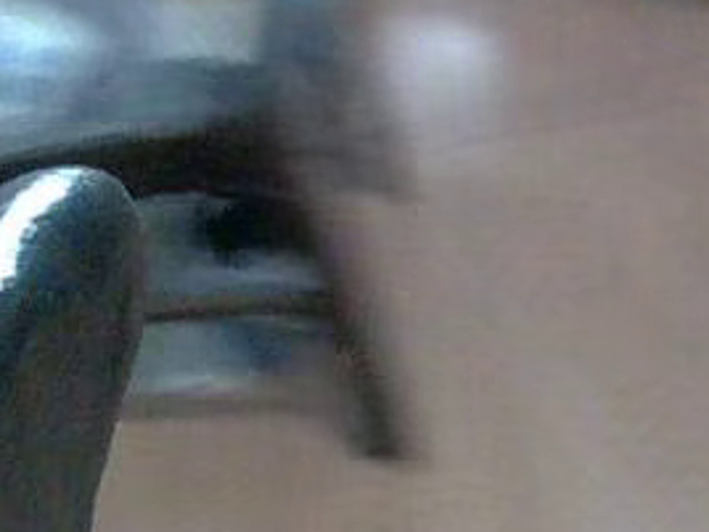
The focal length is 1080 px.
<question>The spot at (414, 459) and the spot at (220, 303): which one is nearer to the camera?</question>
<answer>the spot at (220, 303)</answer>
<question>I'm trying to figure out if the spot at (310, 445) or the spot at (1, 27) is closer to the camera. Which?</question>
<answer>the spot at (1, 27)</answer>
<question>distance camera the spot at (371, 289)</question>
<answer>106.3 cm</answer>
<question>which one is more distant the spot at (22, 332) or the spot at (461, 490)</question>
<answer>the spot at (461, 490)</answer>
<question>Length of the straight line joining the spot at (310, 445) and the spot at (414, 459)?</question>
<answer>9.1 cm</answer>
<question>Now find how far the spot at (22, 332) is from the spot at (220, 303).</question>
<answer>73.6 cm</answer>
